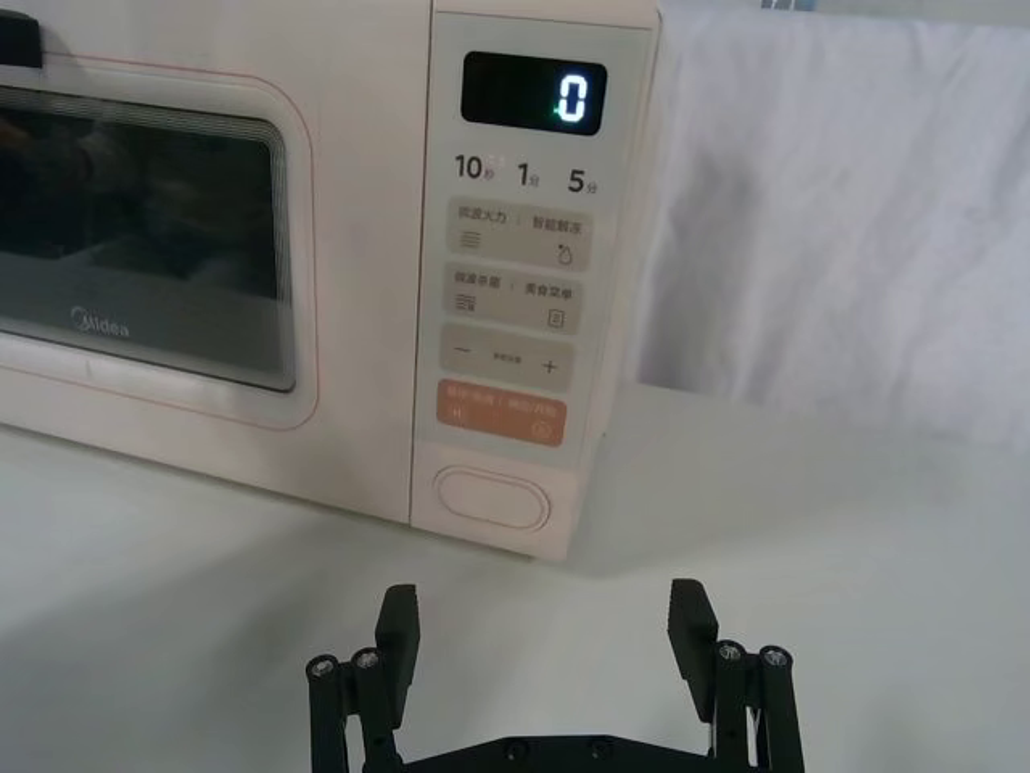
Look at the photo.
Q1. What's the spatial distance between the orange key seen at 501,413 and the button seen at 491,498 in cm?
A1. 4.7 cm

